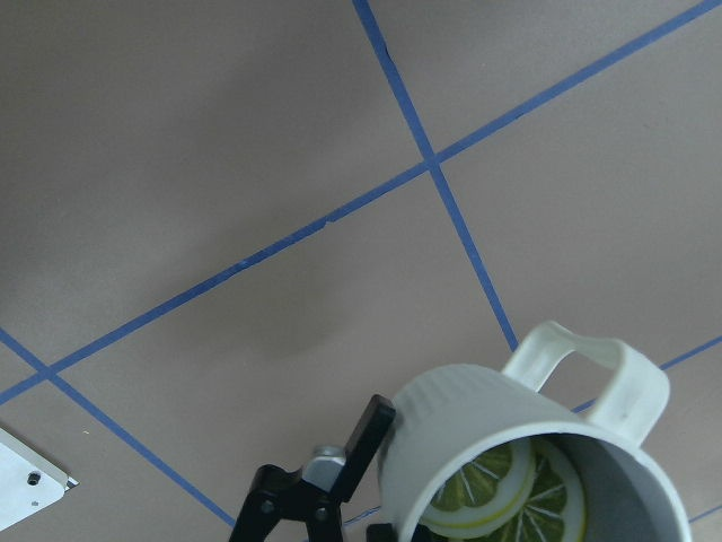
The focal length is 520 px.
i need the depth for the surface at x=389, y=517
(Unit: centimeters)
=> 22.5 cm from the camera.
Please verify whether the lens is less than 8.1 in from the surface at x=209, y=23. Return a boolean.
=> False
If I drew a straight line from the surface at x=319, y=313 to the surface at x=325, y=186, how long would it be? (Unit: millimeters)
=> Roughly 129 mm.
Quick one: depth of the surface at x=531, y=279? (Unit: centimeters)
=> It's about 53.6 cm away.
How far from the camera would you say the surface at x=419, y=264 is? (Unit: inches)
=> 19.7 in, roughly.
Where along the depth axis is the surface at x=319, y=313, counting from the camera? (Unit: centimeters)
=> Around 50.6 cm.
